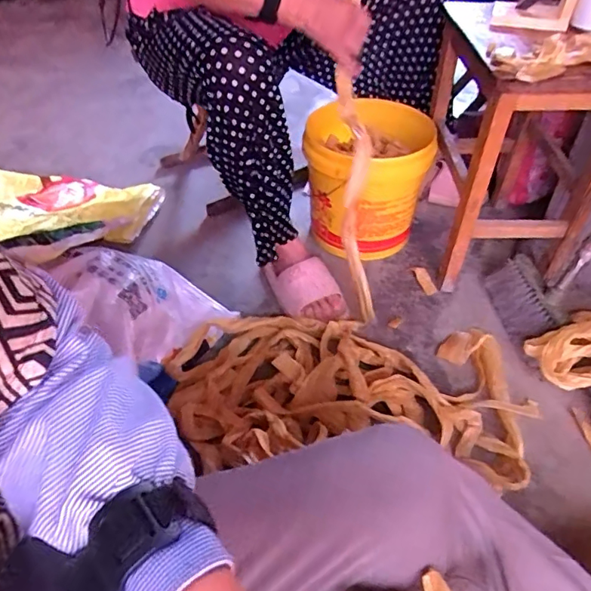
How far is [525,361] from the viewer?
2.858ft

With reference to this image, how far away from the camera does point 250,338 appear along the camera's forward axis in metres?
0.879

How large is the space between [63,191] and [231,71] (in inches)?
25.23

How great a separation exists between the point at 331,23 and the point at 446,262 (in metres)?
0.452

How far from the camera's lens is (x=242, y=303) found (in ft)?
3.280

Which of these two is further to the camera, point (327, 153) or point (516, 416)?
point (327, 153)

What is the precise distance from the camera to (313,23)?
0.771 m

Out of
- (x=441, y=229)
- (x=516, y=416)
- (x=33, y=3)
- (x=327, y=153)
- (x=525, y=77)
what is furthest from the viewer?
(x=33, y=3)

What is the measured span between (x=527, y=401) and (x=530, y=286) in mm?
213

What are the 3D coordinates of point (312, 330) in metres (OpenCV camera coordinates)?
(0.029, 0.060, 0.879)

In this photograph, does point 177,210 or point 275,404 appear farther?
point 177,210

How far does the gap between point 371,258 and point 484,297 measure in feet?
0.780

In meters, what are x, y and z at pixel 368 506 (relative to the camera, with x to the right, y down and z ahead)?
(0.049, 0.141, 0.339)

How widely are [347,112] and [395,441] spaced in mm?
623

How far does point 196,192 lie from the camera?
119.6cm

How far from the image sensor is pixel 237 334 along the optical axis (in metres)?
0.878

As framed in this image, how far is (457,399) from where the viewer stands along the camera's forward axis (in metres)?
0.801

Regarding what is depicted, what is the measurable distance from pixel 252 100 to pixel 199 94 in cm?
12.6

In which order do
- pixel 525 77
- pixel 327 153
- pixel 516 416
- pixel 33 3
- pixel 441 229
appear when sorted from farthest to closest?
pixel 33 3 → pixel 441 229 → pixel 327 153 → pixel 516 416 → pixel 525 77

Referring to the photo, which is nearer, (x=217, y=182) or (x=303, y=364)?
(x=303, y=364)

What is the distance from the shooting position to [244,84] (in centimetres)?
67.7

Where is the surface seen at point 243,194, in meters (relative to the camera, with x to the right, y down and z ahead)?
(-0.083, -0.161, 0.809)

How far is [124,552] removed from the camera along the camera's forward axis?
8.66 inches
